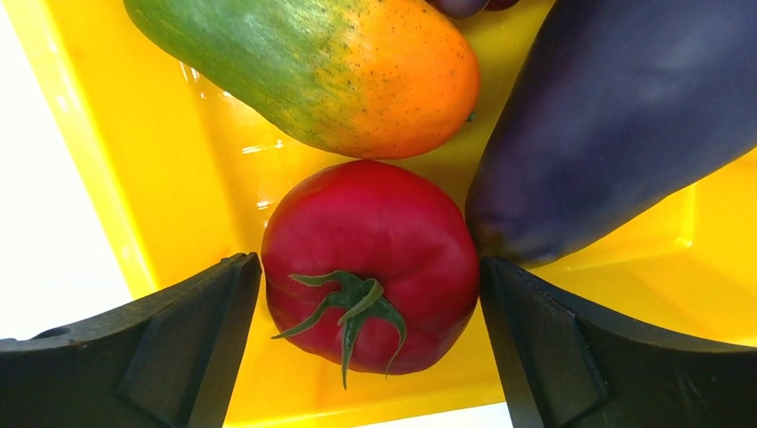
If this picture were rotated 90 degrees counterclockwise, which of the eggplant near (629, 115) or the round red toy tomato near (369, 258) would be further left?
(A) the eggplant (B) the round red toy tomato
A
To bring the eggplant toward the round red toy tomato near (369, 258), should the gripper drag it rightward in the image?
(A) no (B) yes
A
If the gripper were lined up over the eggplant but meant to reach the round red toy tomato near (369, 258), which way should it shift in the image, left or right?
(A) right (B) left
B
